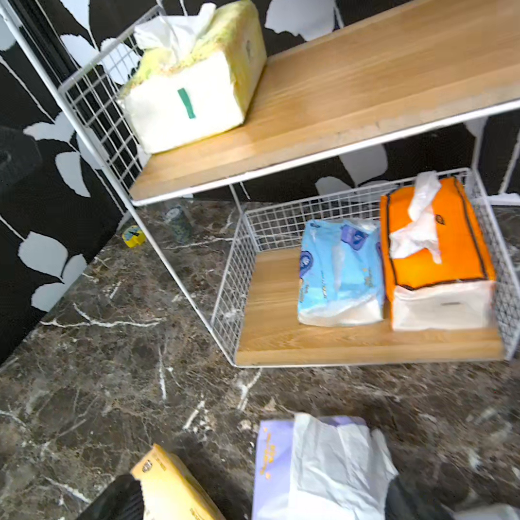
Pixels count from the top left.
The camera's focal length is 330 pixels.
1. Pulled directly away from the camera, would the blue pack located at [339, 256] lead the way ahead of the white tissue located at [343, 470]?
yes
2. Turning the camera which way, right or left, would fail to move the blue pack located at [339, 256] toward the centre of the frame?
left
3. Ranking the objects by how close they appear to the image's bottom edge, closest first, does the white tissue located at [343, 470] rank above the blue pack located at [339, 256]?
yes
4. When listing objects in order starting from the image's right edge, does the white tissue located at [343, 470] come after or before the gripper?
before
